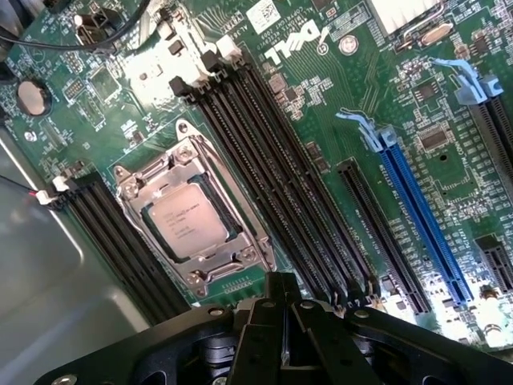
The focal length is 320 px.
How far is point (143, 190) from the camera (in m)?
0.19
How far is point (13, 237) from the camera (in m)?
0.20
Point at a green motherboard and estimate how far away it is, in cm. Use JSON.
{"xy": [320, 88], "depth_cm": 15.0}
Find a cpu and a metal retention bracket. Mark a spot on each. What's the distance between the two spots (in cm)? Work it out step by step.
Cpu: pixel (187, 222), depth ≈ 18.9 cm
Metal retention bracket: pixel (232, 233), depth ≈ 18.6 cm
Difference in the image plane ≈ 2.8 cm
Depth difference = 18.9 - 18.6 = 0.3 cm
Distance = sqrt(difference in the image plane^2 + depth difference^2) = sqrt(2.8^2 + 0.3^2) = 2.8 cm
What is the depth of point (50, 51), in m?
0.18
